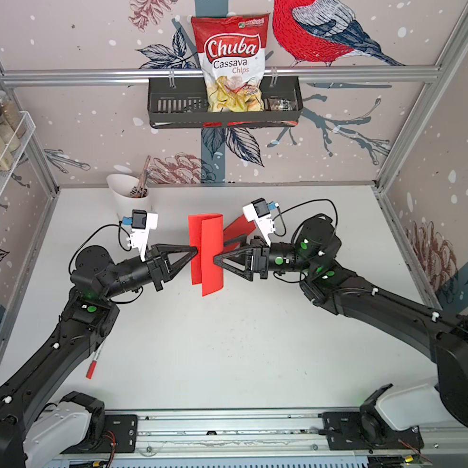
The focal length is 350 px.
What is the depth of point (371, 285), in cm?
58.9
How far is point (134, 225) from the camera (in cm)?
63.5
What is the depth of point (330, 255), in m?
0.61
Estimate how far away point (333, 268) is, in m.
0.67
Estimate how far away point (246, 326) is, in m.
0.90
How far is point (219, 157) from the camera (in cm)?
121.7
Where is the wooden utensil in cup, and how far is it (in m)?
(137, 191), 1.111 m
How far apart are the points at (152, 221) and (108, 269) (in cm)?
12.1
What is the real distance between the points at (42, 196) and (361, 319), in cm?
111.3
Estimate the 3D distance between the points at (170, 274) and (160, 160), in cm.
64.0
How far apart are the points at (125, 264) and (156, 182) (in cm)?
66.0
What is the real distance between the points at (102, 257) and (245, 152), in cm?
76.0
